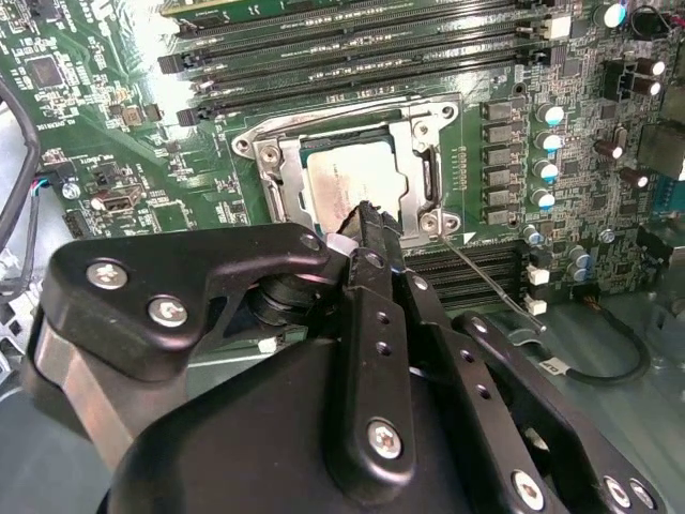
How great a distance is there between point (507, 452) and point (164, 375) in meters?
0.058

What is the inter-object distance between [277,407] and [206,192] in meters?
0.159

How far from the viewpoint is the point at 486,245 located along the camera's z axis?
22.3 cm

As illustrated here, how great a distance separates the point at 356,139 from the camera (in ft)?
0.626

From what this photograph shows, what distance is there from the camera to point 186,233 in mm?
89

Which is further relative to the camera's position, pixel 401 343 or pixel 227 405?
pixel 401 343

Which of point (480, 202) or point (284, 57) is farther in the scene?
point (480, 202)

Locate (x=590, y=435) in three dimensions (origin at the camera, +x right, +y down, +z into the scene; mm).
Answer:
(53, 39, 90)

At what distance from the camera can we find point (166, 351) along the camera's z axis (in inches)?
2.57

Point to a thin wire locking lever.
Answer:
(498,289)

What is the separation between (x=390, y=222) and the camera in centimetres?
15.9

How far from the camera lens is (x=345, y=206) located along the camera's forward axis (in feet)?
0.663

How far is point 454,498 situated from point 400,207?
0.151 metres

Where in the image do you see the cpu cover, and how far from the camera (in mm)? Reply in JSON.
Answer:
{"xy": [412, 140], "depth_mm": 191}

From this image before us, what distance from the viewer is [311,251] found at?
11.1cm

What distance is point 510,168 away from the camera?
0.198 metres

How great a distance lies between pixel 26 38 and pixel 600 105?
247 millimetres

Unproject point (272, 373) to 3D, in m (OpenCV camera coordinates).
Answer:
(-0.012, 0.020, 0.074)

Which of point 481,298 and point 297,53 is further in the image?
point 481,298
